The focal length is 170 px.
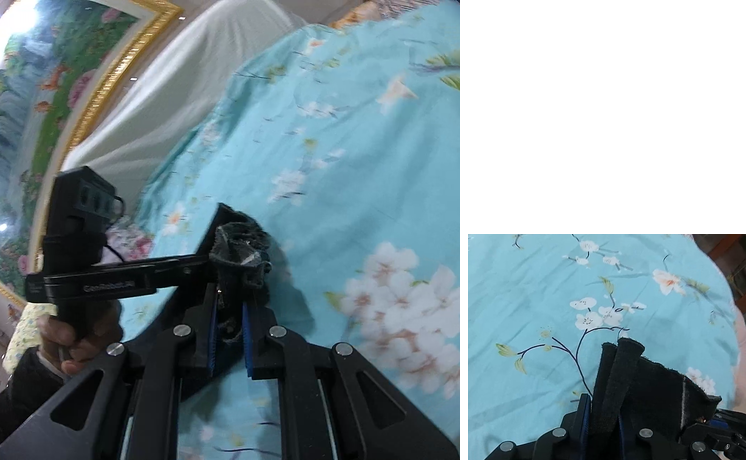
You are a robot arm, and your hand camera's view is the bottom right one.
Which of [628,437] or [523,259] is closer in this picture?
[628,437]

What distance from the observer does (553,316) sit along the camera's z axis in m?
0.16

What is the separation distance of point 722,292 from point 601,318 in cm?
32.0

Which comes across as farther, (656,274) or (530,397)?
(656,274)

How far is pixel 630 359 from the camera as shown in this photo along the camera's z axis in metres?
0.10

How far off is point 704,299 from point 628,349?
25.7 cm

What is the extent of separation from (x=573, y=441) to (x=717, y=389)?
0.730ft

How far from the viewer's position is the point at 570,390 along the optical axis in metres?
0.14

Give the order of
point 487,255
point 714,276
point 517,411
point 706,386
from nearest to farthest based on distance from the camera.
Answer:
point 517,411 < point 487,255 < point 706,386 < point 714,276

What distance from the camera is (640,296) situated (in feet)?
0.71

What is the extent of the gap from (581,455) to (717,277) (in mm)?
451

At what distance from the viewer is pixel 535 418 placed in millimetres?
123

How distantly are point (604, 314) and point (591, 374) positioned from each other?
68 millimetres

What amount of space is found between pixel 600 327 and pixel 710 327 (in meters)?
0.20

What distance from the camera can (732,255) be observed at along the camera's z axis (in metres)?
1.45

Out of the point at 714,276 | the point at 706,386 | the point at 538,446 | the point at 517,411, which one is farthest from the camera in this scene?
the point at 714,276

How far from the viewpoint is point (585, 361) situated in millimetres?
156

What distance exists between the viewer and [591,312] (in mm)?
180

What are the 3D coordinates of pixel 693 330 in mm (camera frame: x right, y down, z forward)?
(126, -25, 229)

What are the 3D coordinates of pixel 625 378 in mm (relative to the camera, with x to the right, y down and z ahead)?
(11, 19, 101)

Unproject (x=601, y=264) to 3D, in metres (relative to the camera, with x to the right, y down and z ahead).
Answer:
(-0.006, -0.111, 0.215)

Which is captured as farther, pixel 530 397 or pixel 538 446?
pixel 530 397

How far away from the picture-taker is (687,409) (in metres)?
0.12
